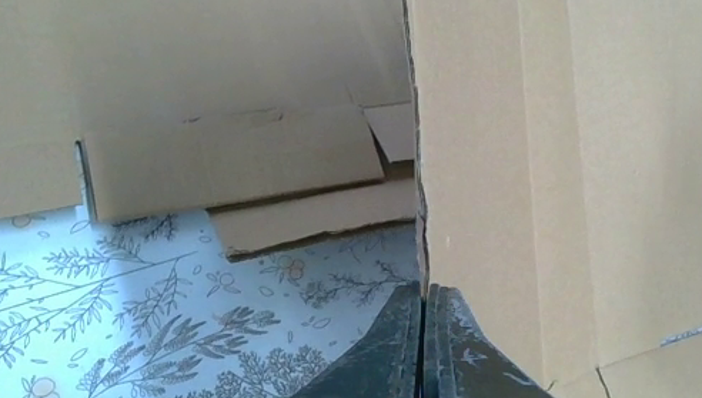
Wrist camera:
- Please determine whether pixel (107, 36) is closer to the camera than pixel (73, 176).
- No.
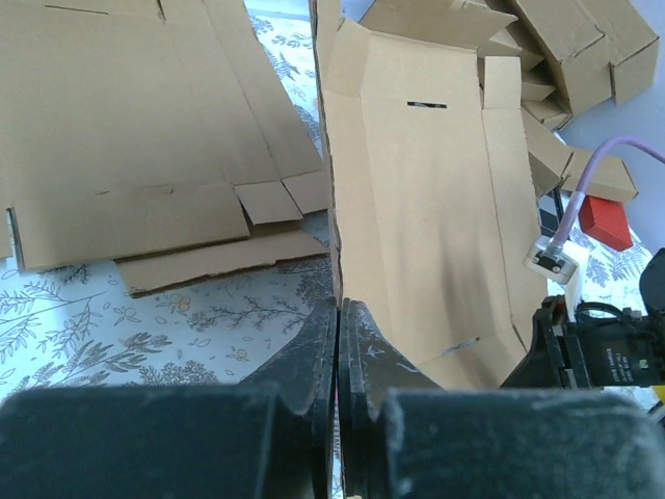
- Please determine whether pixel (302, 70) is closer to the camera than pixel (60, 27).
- No.
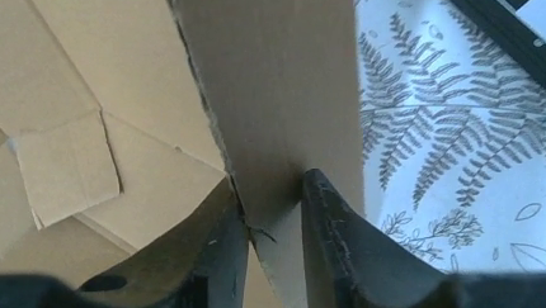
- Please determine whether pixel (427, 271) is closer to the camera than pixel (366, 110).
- Yes.
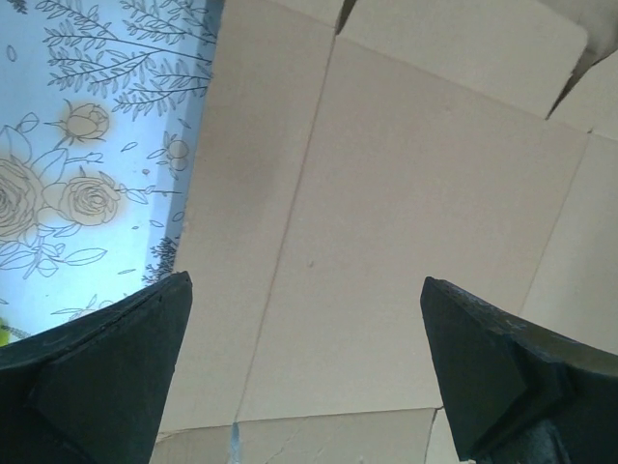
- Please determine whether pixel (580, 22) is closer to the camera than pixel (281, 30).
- No.
